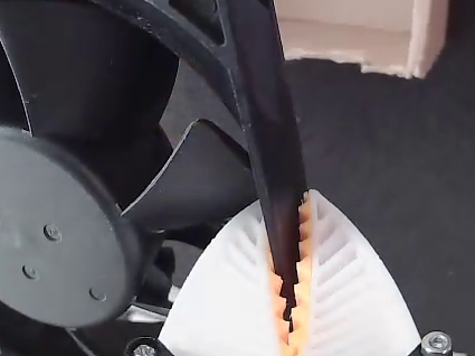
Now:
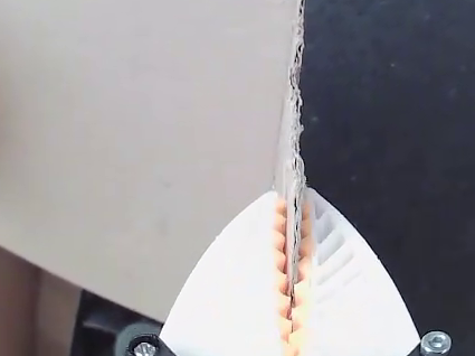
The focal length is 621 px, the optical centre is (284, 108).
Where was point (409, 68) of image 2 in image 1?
out of view
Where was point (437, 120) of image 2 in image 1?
out of view
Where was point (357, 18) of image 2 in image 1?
out of view
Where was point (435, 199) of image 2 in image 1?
out of view
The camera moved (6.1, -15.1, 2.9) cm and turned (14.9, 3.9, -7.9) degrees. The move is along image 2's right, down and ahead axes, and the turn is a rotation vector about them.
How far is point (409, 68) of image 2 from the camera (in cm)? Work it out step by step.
In image 1: out of view, so can't triangulate
Depth by eye ≈ 27.3 cm
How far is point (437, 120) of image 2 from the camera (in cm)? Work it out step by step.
In image 1: out of view, so can't triangulate
Depth by eye ≈ 26.7 cm
